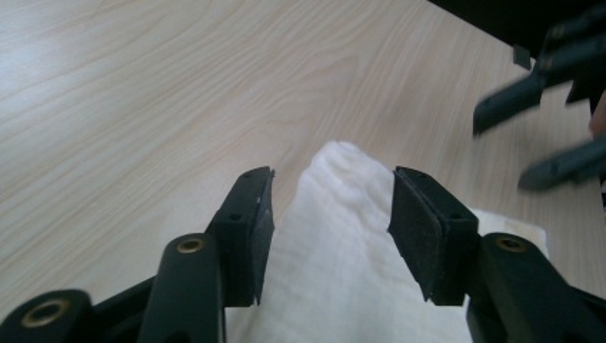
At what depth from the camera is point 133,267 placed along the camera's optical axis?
0.140 m

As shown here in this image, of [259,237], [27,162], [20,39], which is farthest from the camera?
[20,39]

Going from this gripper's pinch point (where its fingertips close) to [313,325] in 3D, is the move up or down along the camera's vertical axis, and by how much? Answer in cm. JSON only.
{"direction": "down", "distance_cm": 6.4}

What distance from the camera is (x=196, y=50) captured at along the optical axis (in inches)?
9.02

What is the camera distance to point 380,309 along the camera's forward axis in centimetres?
15.7

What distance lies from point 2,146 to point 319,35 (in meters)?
0.237

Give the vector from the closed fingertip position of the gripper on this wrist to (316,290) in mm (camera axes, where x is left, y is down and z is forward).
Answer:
(3, 52, 40)

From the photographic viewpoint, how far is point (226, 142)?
19.1 centimetres

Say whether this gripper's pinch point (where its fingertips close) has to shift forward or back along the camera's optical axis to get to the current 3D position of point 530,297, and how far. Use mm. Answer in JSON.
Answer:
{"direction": "back", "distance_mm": 61}

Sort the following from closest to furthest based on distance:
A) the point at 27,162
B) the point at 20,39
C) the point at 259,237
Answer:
the point at 259,237 → the point at 27,162 → the point at 20,39

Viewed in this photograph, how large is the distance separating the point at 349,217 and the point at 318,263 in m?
0.035

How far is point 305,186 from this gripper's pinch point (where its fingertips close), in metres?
0.074

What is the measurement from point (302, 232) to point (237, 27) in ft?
0.602

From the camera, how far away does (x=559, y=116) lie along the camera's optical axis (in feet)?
1.024

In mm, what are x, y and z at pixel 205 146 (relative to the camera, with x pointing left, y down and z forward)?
(59, -15, 186)

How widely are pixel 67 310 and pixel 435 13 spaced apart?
43.2 cm

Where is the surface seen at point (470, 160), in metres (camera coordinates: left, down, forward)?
(-0.130, -0.009, 0.240)

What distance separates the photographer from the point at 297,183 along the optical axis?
7.39 inches

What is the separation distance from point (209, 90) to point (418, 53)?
214 mm

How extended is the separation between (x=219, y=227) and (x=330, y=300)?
101 millimetres

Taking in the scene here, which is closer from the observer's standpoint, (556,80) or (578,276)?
(556,80)

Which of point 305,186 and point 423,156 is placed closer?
point 305,186

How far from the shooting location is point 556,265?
20.4cm

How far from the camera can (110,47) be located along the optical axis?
209 mm

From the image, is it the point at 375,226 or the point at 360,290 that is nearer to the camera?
the point at 360,290

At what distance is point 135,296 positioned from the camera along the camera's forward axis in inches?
2.52

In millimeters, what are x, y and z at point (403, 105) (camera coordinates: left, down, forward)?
(-83, -55, 257)
